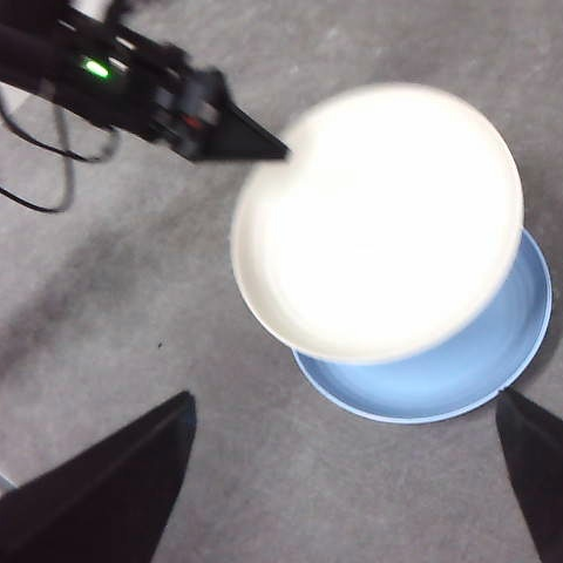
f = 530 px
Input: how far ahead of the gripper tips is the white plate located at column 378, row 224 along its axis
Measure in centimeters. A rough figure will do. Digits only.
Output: 25
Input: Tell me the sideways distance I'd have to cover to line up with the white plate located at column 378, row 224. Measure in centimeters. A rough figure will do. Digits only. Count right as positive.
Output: +2
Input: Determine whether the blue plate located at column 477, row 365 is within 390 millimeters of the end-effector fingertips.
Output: yes
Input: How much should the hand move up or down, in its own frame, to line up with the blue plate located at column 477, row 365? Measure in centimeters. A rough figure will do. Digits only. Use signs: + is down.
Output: +12
